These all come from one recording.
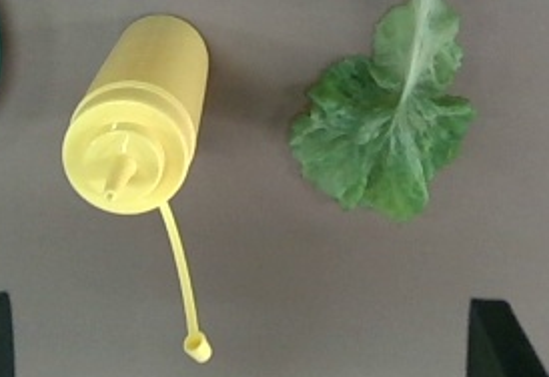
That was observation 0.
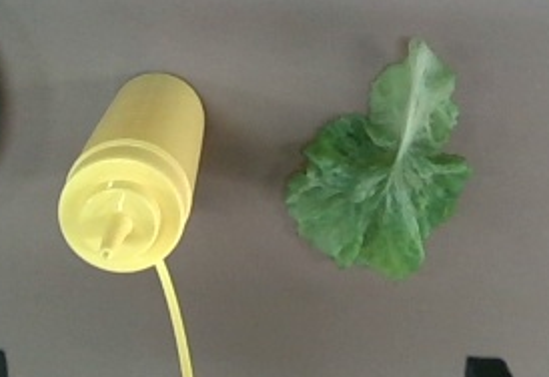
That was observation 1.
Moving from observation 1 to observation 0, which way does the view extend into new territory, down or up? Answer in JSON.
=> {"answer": "down"}
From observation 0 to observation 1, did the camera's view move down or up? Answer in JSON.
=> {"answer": "up"}
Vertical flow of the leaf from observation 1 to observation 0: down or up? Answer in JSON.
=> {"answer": "up"}
